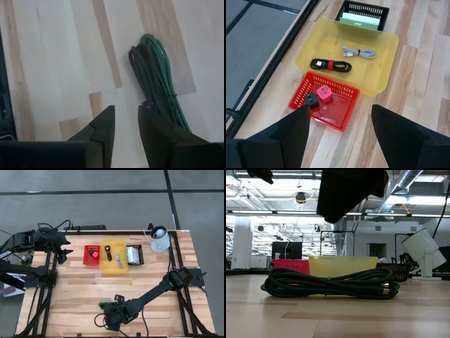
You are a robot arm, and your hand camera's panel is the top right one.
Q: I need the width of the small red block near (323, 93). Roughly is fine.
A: About 0.04 meters, judging by the image.
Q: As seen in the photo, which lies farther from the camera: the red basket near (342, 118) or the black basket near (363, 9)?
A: The black basket lies farther out.
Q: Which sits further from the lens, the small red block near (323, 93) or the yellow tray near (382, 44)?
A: Looks like the yellow tray.
